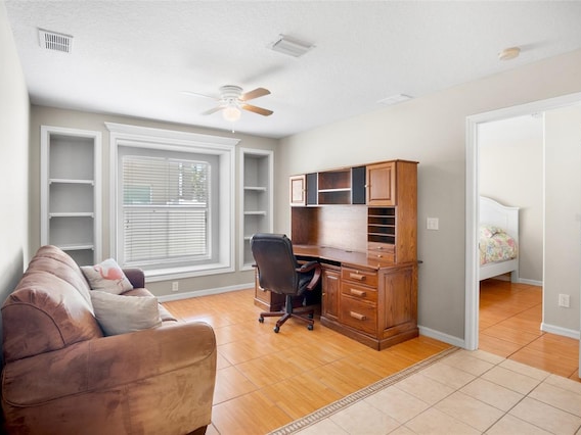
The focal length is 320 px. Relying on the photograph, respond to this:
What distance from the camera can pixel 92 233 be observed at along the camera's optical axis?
4200mm

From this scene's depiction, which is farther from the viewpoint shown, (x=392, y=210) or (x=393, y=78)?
(x=392, y=210)

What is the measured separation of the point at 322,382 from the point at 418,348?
1.16 metres

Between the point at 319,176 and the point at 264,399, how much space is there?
2.76 meters

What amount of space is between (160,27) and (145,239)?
10.9 ft

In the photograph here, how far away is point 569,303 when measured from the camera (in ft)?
11.0

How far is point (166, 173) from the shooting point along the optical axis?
4878mm

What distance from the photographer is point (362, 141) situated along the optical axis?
13.5ft

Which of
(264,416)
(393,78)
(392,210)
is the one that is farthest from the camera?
(392,210)

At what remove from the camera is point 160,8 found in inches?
76.2

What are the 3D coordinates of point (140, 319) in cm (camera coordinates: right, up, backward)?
(-79, -54, -170)

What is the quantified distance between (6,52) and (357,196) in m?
3.17

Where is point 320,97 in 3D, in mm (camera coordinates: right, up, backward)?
(324, 1299, -3503)

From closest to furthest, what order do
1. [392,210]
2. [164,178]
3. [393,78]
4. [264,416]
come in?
1. [264,416]
2. [393,78]
3. [392,210]
4. [164,178]

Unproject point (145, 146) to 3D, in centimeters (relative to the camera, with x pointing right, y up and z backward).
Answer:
(-206, 101, -457)

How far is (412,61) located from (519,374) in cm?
265

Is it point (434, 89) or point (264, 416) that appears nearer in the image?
point (264, 416)

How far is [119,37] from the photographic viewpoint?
2.24 metres

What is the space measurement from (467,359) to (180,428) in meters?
2.44

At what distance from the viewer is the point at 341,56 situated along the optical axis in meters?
2.55

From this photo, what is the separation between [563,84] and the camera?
8.30 ft

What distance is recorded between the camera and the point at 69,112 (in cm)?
385

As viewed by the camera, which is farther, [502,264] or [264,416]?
[502,264]
